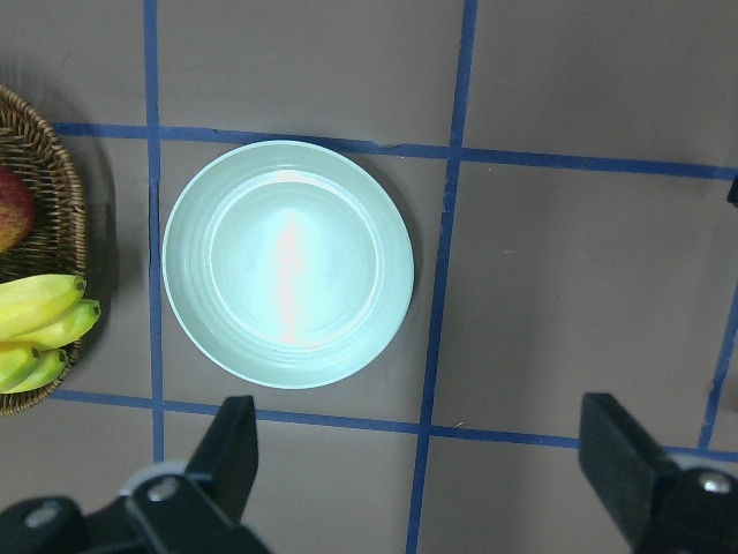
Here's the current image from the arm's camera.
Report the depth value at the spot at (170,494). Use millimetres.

The camera is 98mm from the spot at (170,494).

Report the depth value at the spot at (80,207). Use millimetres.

The camera is 408mm from the spot at (80,207).

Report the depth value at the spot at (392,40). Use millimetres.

The camera is 405mm from the spot at (392,40).

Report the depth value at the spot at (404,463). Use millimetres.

The camera is 483mm from the spot at (404,463).

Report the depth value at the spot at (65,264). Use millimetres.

The camera is 441mm from the spot at (65,264).

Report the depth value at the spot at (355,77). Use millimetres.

The camera is 412mm from the spot at (355,77).

